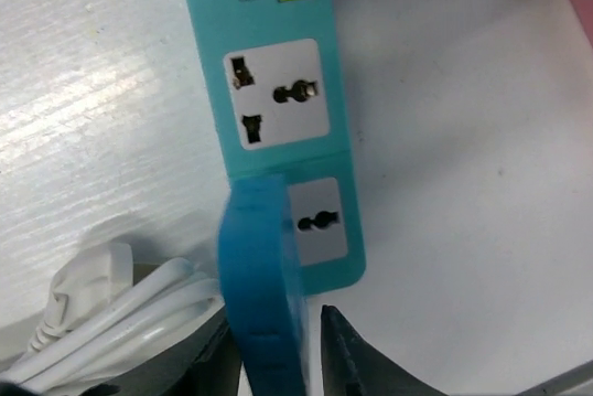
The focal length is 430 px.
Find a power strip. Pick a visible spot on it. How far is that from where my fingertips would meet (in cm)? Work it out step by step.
Where the fingertips would meet: pixel (282, 313), depth ≈ 14.9 cm
Power strip: pixel (268, 46), depth ≈ 14.5 cm
Ahead = object depth − fingertip depth = 14.5 − 14.9 = -0.4 cm
Right of the fingertips ≈ -0.5 cm
Down from the fingertips ≈ -9.0 cm
Straight-line distance = √(ahead² + right² + down²) = √((-0.4)² + (-0.5)² + (-9.0)²) = 9.0 cm
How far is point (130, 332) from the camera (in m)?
0.166
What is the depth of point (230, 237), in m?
0.106
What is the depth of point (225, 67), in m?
0.145
